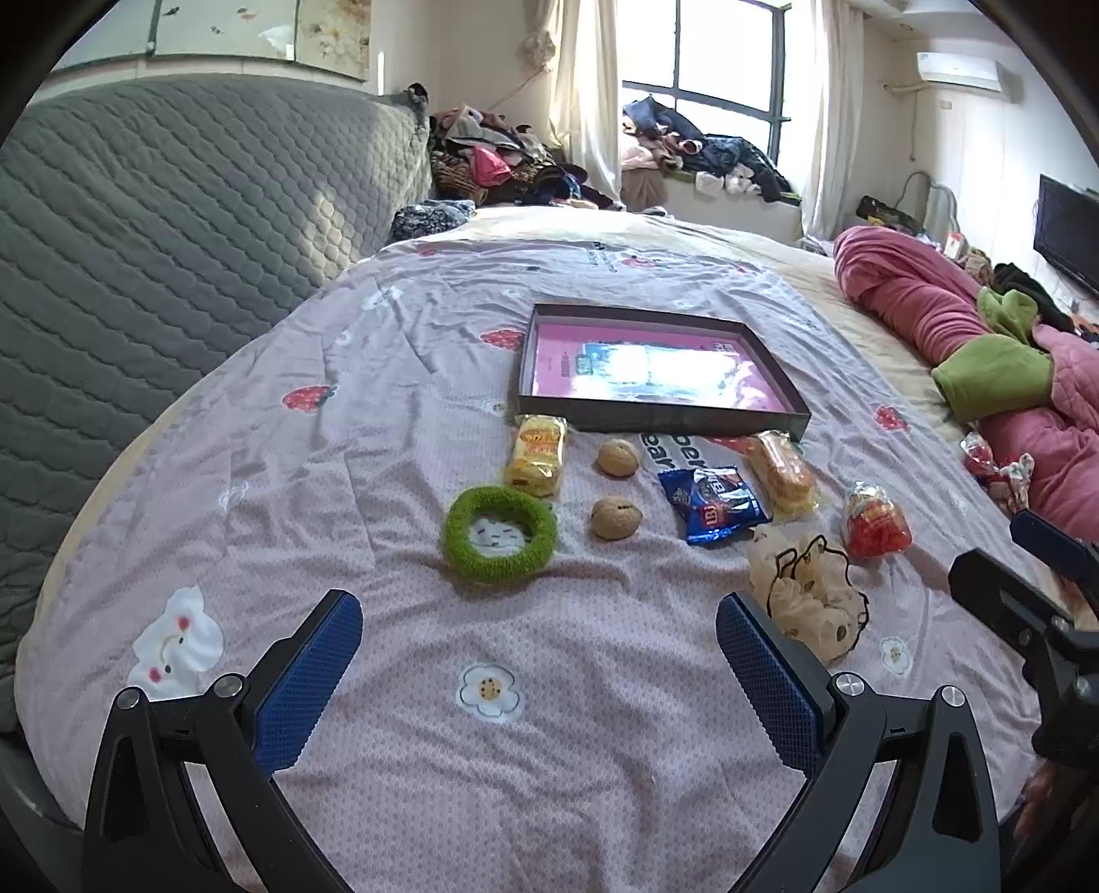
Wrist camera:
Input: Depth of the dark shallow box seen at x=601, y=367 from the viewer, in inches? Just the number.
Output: 18.8
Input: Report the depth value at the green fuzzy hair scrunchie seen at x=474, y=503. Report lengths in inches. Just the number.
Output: 11.5
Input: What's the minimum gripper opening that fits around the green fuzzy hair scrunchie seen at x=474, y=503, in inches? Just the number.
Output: 2.9
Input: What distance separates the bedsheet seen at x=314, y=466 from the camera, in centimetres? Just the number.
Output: 33.0
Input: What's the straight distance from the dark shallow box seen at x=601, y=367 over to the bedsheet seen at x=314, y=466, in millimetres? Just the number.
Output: 325
